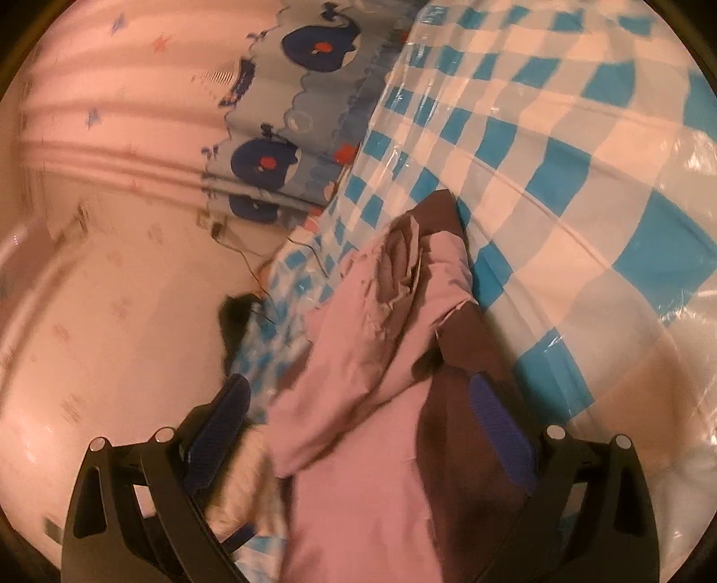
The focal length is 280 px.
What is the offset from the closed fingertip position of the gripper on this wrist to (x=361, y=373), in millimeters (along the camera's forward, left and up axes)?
(102, 1, -26)

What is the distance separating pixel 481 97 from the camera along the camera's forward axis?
262mm

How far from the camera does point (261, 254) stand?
3.928 feet

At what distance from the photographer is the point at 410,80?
1.334 feet

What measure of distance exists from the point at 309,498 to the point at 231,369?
545mm

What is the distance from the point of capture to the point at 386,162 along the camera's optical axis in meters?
0.496

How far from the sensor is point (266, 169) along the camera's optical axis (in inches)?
32.32

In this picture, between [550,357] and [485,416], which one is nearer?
[485,416]

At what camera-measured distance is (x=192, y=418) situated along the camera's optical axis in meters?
0.072

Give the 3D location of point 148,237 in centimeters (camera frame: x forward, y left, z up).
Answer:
(109.6, 111.4, 33.1)

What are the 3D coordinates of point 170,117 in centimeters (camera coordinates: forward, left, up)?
(63.8, 68.6, 65.5)

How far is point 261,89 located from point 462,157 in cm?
73.3

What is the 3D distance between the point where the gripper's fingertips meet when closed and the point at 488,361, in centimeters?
7.5

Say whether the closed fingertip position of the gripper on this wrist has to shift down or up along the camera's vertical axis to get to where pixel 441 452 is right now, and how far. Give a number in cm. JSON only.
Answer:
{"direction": "down", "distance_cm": 6.1}

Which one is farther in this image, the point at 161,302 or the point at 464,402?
the point at 161,302

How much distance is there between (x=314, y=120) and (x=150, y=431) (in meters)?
1.193

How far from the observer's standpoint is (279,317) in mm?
743

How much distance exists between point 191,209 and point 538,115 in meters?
1.281

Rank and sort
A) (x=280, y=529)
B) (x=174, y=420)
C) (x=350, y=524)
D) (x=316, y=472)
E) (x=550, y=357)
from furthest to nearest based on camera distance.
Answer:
1. (x=174, y=420)
2. (x=280, y=529)
3. (x=316, y=472)
4. (x=350, y=524)
5. (x=550, y=357)

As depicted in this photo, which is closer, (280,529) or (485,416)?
(485,416)

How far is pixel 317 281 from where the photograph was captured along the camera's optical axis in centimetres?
73.6

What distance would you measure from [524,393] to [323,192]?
0.884m

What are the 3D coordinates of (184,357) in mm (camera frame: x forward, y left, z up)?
(947, 726, -236)

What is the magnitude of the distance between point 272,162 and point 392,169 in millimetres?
543

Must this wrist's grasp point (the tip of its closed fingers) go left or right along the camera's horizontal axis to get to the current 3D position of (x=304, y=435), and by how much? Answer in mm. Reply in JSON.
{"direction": "left", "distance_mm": 78}

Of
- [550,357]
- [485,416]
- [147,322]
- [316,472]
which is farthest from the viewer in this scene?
[147,322]

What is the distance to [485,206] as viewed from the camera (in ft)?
0.811
